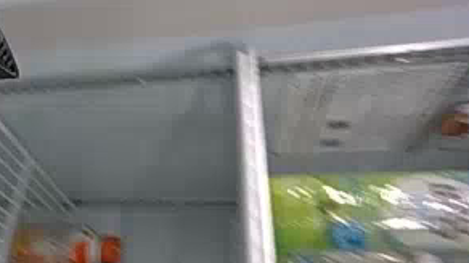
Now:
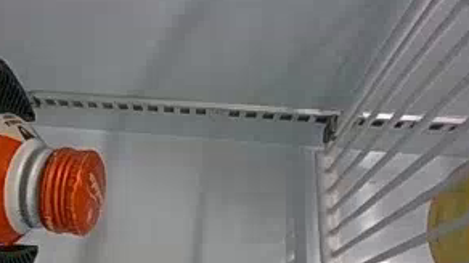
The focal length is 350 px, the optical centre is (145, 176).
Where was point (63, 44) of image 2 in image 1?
[96, 181]
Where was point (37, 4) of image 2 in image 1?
[85, 170]
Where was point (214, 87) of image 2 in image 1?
[173, 192]
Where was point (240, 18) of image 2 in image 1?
[175, 170]
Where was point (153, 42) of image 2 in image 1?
[139, 179]
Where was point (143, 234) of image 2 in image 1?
out of view
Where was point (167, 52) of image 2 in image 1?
[147, 182]
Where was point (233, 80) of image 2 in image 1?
[182, 190]
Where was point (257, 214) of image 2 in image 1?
[206, 254]
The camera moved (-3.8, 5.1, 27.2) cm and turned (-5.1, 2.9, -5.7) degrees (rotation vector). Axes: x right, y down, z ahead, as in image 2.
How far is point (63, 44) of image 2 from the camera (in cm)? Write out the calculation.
Same point in image 1: (96, 181)
Lens distortion: small
With the camera's turn undone = (96, 181) rotated by (5.1, -2.9, 5.7) degrees = (79, 144)
Parallax in y = 144 - 44 = 100 px
Pixels from centre = 144 - 176 = -32 px
Depth = (focal length · move down - pixels from centre · move ahead) / parallax = (350 · 5.1 - (-32) · 27.2) / 100 = (1785 - (-870.4)) / 100 = 2655.4 / 100 = 26.6 cm
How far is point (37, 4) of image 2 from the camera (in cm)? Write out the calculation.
Same point in image 1: (85, 170)
Lens distortion: small
With the camera's turn undone = (85, 170) rotated by (5.1, -2.9, 5.7) degrees = (69, 132)
Parallax in y = 132 - 4 = 128 px
Pixels from centre = 132 - 176 = -44 px
Depth = (focal length · move down - pixels from centre · move ahead) / parallax = (350 · 5.1 - (-44) · 27.2) / 128 = (1785 - (-1196.8)) / 128 = 2981.8 / 128 = 23.3 cm
